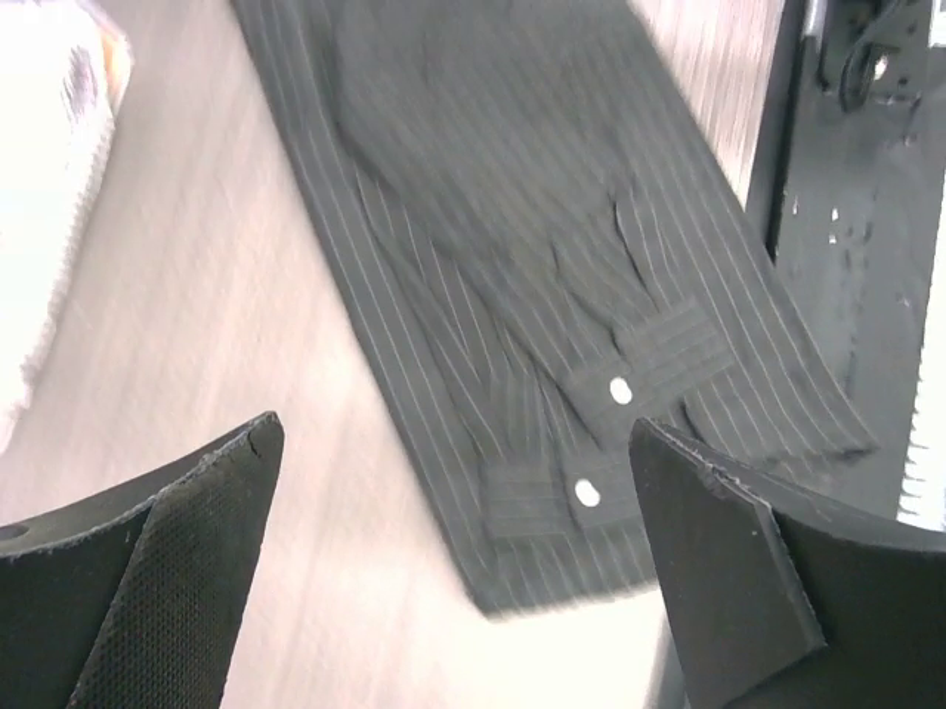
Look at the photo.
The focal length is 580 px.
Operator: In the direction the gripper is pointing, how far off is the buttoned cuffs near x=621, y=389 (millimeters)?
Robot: Roughly 147 mm
